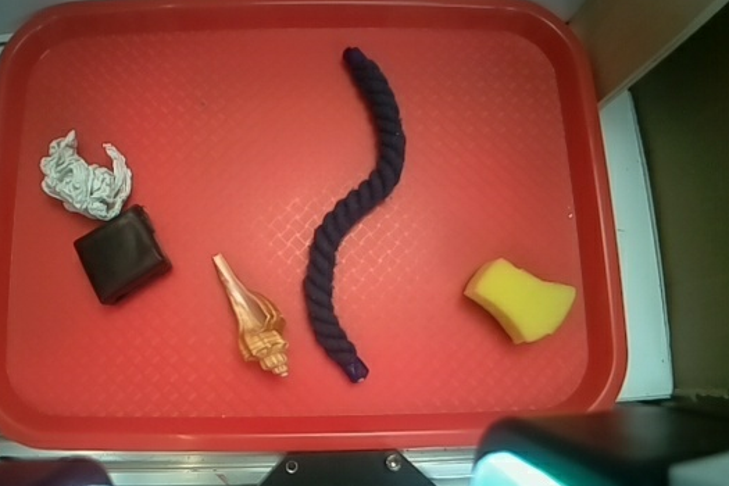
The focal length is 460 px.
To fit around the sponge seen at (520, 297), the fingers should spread 1.5 inches.
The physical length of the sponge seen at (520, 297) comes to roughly 2.3 inches.
